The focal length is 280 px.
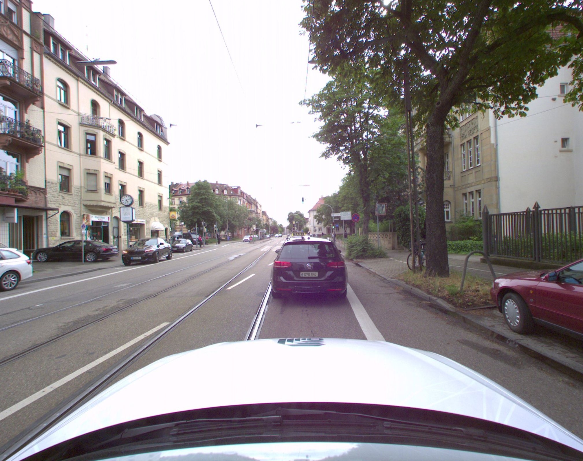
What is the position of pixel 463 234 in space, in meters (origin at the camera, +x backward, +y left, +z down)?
(-20.80, -12.95, 0.28)

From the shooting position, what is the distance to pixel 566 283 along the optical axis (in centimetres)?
353

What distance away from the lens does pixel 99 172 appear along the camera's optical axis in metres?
25.1

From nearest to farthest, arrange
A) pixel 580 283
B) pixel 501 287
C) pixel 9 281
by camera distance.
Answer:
pixel 580 283, pixel 501 287, pixel 9 281

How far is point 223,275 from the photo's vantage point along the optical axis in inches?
420

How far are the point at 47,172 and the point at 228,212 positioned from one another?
4963cm

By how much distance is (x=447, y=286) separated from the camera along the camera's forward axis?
6531 millimetres

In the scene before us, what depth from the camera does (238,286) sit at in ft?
27.3

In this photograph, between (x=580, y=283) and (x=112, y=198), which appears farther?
(x=112, y=198)

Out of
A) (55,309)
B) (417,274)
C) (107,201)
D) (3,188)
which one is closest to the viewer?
(55,309)

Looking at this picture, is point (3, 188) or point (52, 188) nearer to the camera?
point (3, 188)

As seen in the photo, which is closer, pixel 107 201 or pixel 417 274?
pixel 417 274

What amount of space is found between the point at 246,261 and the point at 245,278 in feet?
20.7

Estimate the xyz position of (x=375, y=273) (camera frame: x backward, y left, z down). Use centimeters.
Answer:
(-1094, -334, 168)

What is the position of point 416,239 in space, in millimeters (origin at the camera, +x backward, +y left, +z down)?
(-9292, -4216, 278)

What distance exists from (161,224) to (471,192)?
35.0 m

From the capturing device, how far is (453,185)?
23.8 meters

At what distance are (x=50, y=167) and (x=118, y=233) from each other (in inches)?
382

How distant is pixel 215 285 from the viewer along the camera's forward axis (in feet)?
28.5

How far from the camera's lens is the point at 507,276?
4.64 m

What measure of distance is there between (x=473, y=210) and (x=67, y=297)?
27.5m

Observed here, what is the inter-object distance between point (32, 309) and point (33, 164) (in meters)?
19.1

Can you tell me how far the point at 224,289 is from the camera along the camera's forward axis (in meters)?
8.02
